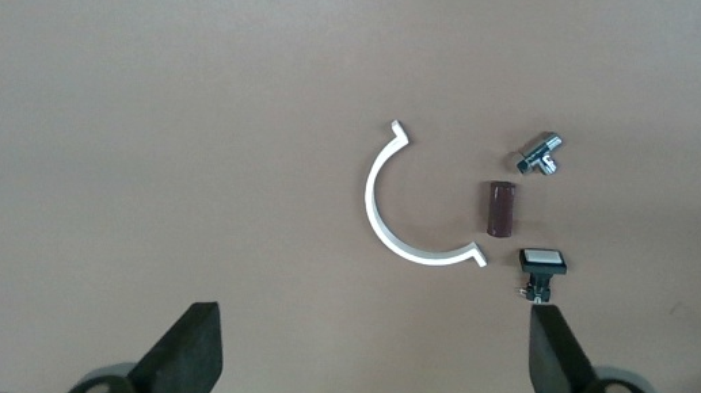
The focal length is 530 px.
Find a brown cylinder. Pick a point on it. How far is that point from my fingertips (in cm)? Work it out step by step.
Where the fingertips would meet: at (375, 334), depth ≈ 16.4 cm
Brown cylinder: at (502, 191), depth ≈ 60.0 cm
Forward = object depth - fingertip depth = 60.0 - 16.4 = 43.6 cm
Right of the fingertips ≈ 11.7 cm
Down from the fingertips ≈ 0.1 cm
Distance = √(forward² + right² + down²) = √(43.6² + 11.7² + 0.1²) = 45.1 cm
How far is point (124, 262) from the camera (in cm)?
66.5
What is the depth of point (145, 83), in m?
0.62
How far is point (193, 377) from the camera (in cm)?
13.3
